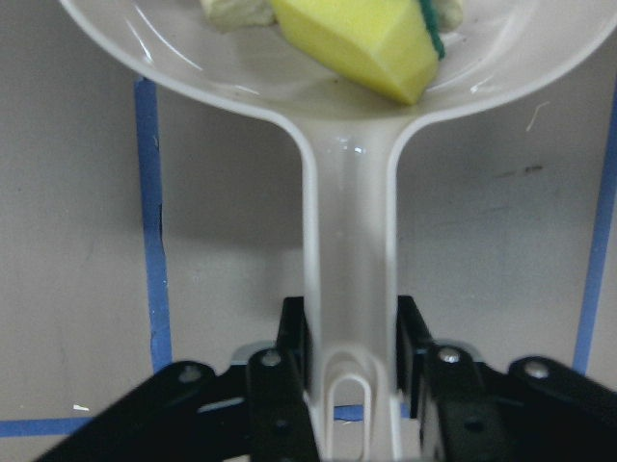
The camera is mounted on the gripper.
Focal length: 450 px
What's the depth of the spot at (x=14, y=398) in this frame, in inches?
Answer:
8.6
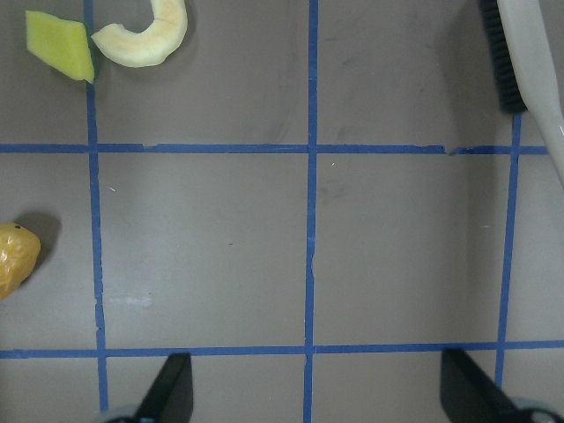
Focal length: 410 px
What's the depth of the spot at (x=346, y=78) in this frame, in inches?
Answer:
18.1
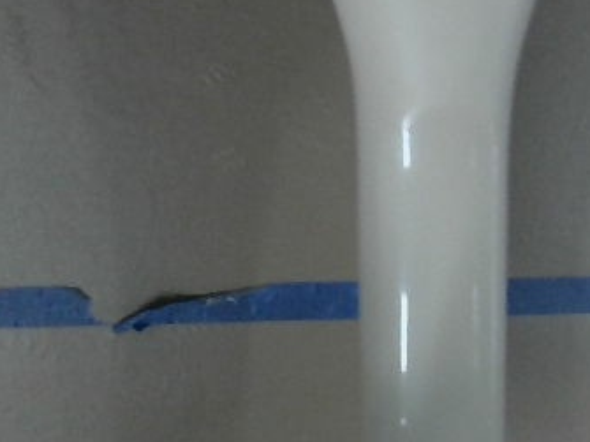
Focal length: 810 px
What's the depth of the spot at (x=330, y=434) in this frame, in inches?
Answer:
8.1
